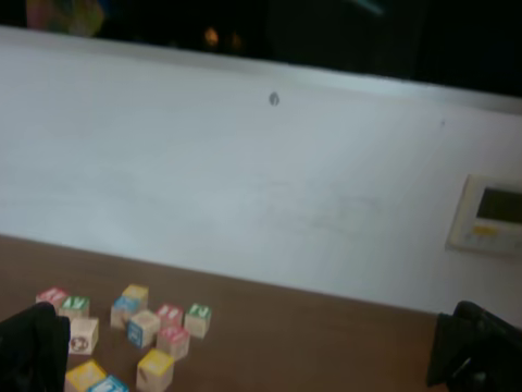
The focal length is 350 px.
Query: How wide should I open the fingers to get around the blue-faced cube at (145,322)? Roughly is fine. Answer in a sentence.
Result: The blue-faced cube at (145,322) is roughly 0.04m across.
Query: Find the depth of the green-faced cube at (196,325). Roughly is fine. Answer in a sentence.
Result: Relative to the camera, the green-faced cube at (196,325) sits at a depth of 0.49m.
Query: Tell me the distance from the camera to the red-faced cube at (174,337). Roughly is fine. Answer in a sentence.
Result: The distance between the camera and the red-faced cube at (174,337) comes out to 0.44m.
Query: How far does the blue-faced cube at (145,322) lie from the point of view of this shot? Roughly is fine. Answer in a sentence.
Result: The blue-faced cube at (145,322) lies at roughly 0.45m from the camera.
